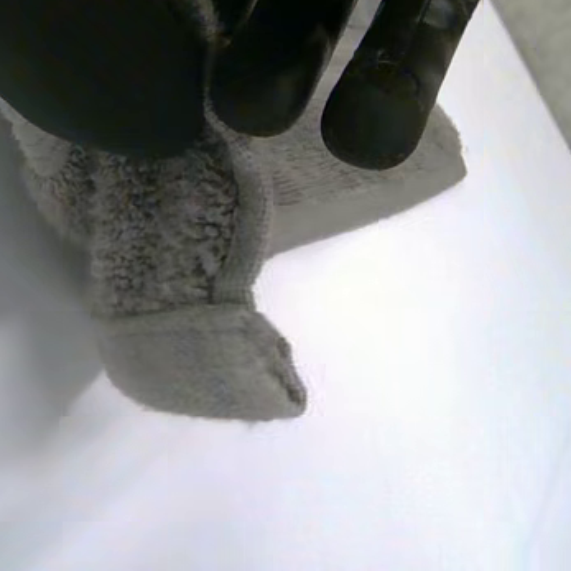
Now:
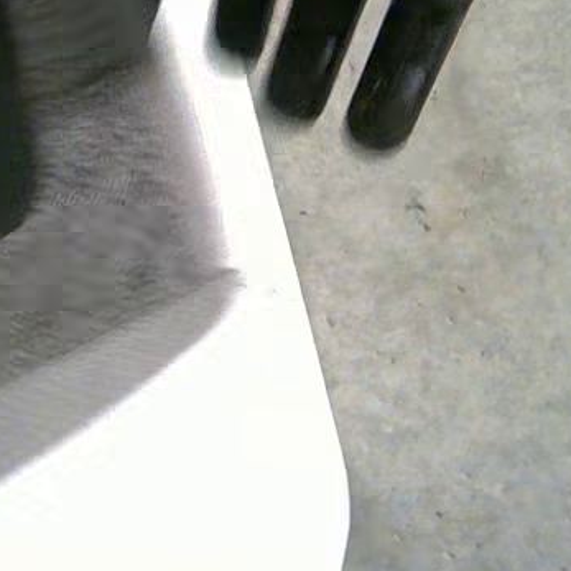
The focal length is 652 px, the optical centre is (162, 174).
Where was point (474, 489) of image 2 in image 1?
out of view
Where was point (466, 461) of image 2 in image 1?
out of view
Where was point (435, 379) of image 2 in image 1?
out of view
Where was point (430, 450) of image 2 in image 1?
out of view
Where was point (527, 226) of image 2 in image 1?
out of view
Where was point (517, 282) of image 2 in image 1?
out of view
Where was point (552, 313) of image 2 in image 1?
out of view
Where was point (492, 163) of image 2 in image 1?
out of view
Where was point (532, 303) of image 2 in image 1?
out of view
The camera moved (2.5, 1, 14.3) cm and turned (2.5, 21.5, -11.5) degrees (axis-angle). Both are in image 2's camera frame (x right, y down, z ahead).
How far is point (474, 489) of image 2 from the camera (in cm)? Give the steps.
In image 1: out of view, so can't triangulate
Estimated depth ~ 51.7 cm
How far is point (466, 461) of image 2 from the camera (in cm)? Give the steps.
In image 1: out of view, so can't triangulate
Estimated depth ~ 51.6 cm
